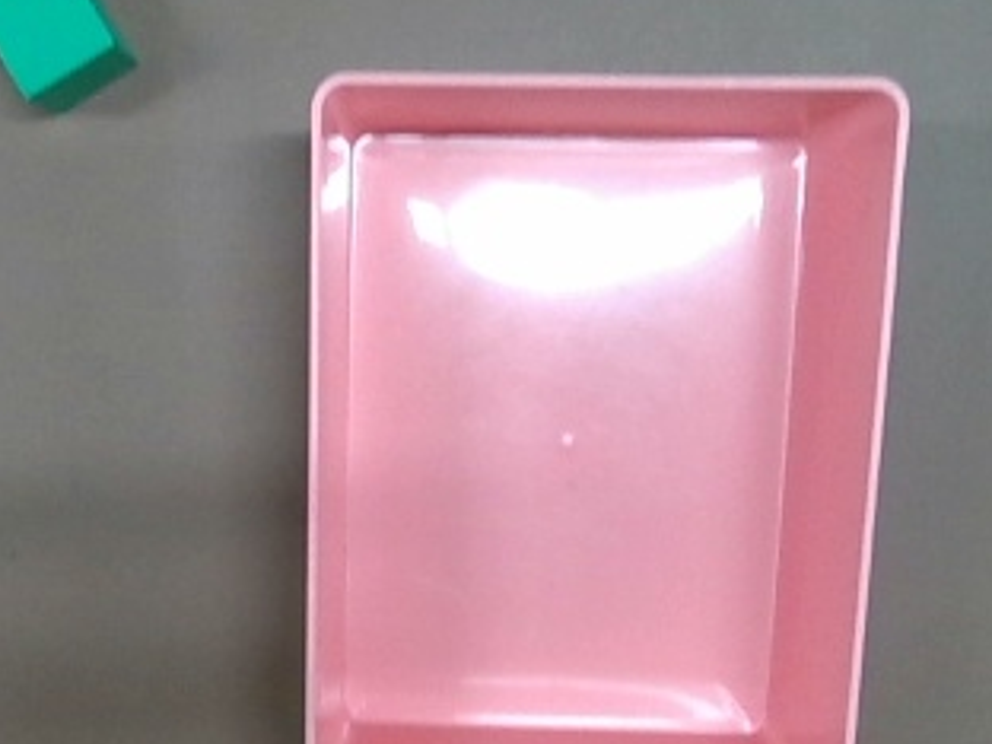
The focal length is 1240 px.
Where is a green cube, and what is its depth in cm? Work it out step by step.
Position in the image: (42, 20)
Opposite edges: (3, 65), (100, 3)
Span in pixels = sqrt((100 - 3)^2 + (65 - 3)^2) = 115 px
True span ≈ 5.2 cm
Distance from the camera = focal length * true span / span in pixels = 1240 * 5.2 / 115 = 56.1 cm
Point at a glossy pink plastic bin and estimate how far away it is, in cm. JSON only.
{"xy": [608, 294], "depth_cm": 60.3}
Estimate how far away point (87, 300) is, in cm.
62.0
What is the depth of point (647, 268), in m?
0.60
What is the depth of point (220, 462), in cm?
63.0
